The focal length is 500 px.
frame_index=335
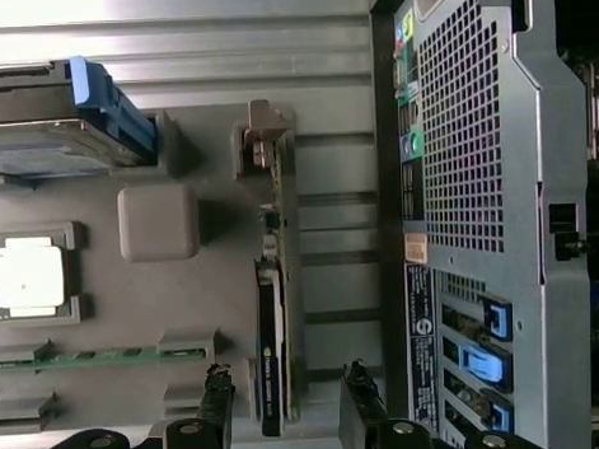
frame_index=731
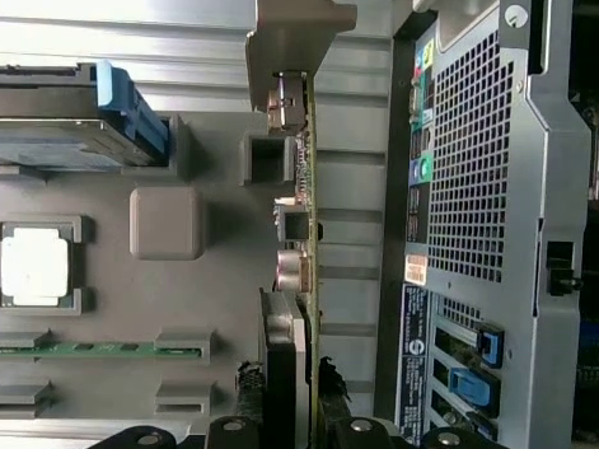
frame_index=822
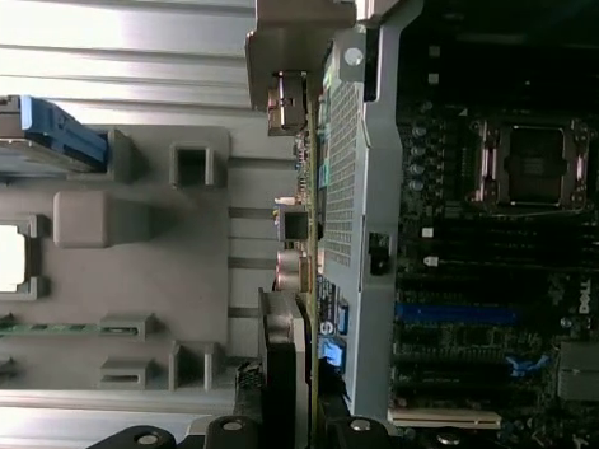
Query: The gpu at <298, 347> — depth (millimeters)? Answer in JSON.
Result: {"value_mm": 136}
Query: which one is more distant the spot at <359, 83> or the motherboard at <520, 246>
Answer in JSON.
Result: {"value": "motherboard at <520, 246>"}
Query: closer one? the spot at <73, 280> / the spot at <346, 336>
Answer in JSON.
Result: {"value": "spot at <346, 336>"}
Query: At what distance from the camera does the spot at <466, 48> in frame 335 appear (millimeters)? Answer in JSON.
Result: {"value_mm": 232}
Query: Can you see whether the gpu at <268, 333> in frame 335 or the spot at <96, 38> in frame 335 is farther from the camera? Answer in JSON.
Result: {"value": "spot at <96, 38> in frame 335"}
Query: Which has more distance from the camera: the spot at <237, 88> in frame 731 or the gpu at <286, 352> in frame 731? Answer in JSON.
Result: {"value": "spot at <237, 88> in frame 731"}
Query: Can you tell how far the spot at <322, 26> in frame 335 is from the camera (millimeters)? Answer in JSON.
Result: {"value_mm": 340}
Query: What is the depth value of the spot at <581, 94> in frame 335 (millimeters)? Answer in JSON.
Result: {"value_mm": 178}
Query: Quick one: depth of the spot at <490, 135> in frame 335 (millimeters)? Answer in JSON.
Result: {"value_mm": 214}
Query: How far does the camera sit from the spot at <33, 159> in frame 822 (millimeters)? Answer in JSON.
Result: {"value_mm": 283}
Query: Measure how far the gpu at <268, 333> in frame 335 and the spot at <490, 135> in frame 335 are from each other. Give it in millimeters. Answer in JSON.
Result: {"value_mm": 140}
